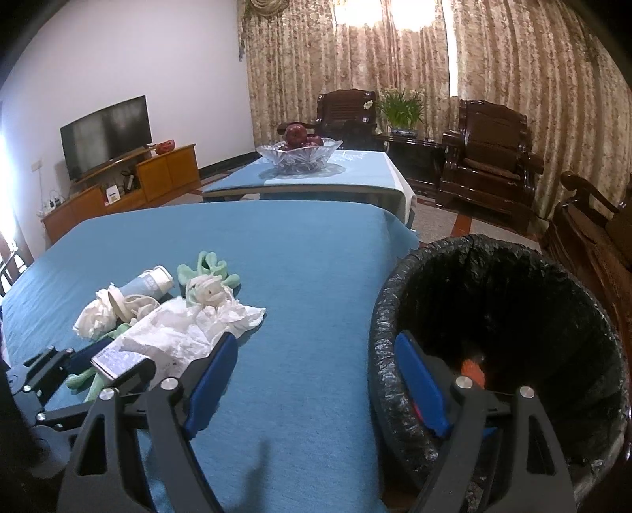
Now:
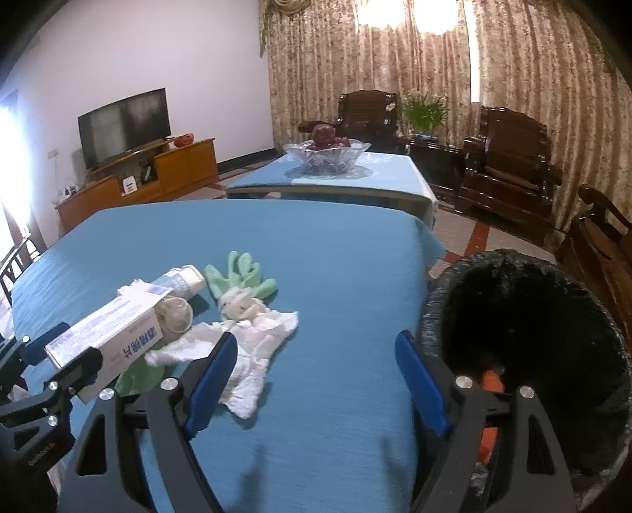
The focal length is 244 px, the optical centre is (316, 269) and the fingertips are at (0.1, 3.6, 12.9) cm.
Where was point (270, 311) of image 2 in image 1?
[236, 304]
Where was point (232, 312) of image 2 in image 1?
[201, 294]
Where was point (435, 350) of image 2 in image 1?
[387, 336]
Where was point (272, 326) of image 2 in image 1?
[235, 320]
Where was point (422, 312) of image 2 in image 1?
[379, 299]
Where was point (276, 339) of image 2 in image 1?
[237, 331]
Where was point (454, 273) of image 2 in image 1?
[415, 260]
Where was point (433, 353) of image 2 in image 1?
[385, 339]
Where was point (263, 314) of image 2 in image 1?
[229, 304]
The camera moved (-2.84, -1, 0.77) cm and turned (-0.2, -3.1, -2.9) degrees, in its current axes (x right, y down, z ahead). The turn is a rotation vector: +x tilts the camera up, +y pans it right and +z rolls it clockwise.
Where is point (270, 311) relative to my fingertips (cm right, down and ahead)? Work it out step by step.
Match in image 1: (236, 304)
Lens distortion: too large to triangulate
Depth ≈ 21.1 cm
Right of the camera ≈ -4.0 cm
Down from the camera ≈ 3.8 cm
Offset = (right, down, depth) - fingertips = (-4.0, 3.8, 21.1) - (0.1, 3.6, 12.9) = (-4.1, 0.2, 8.2) cm
Between the fingers? no
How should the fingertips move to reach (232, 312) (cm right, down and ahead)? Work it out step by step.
Match in image 1: (201, 294)
Lens distortion: too large to triangulate
Depth ≈ 19.6 cm
Right of the camera ≈ -7.2 cm
Down from the camera ≈ 3.7 cm
Offset = (right, down, depth) - fingertips = (-7.2, 3.7, 19.6) - (0.1, 3.6, 12.9) = (-7.3, 0.1, 6.7) cm
Between the fingers? no
